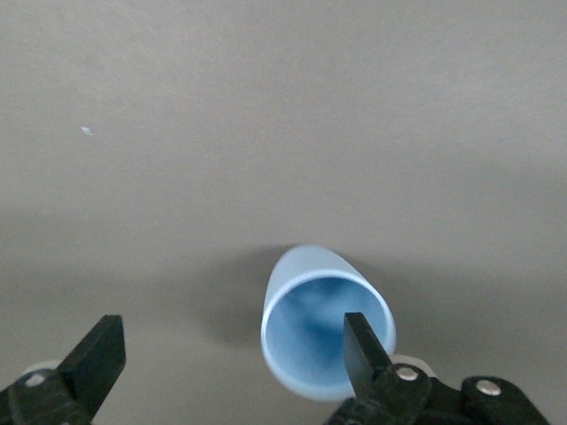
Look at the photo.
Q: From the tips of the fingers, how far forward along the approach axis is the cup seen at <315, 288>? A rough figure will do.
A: 6 in
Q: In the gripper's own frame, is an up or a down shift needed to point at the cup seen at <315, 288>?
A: down
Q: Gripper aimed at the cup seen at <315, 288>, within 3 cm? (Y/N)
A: N
